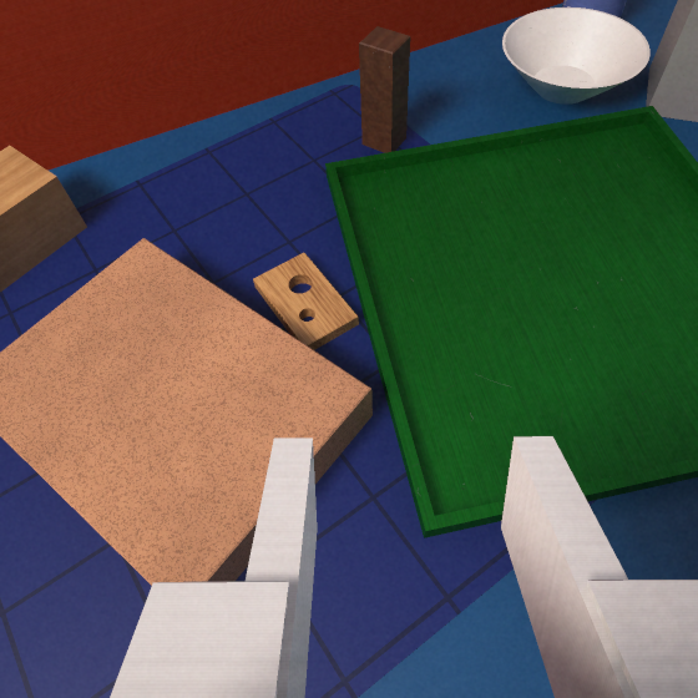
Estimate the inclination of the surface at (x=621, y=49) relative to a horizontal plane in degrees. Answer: 48 deg
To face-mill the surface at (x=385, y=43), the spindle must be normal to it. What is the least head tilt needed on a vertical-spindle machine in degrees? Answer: 1 deg
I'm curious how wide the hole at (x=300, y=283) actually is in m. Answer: 0.015 m
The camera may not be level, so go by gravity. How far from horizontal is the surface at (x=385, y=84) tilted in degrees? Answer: 90 deg
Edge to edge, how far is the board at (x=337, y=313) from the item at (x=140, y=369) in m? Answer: 0.008 m
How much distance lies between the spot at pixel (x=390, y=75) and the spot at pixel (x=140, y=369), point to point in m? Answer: 0.243 m
